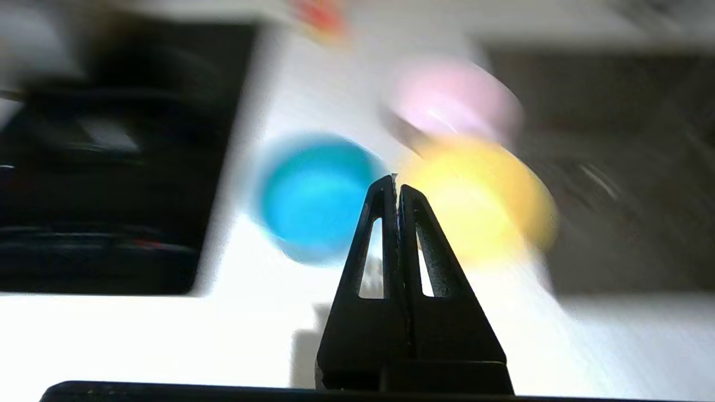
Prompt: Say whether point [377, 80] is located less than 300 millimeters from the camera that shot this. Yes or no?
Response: No

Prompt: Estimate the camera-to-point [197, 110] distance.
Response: 433 millimeters

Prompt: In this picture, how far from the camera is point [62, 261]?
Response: 322 millimeters

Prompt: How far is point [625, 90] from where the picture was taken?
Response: 452 millimeters

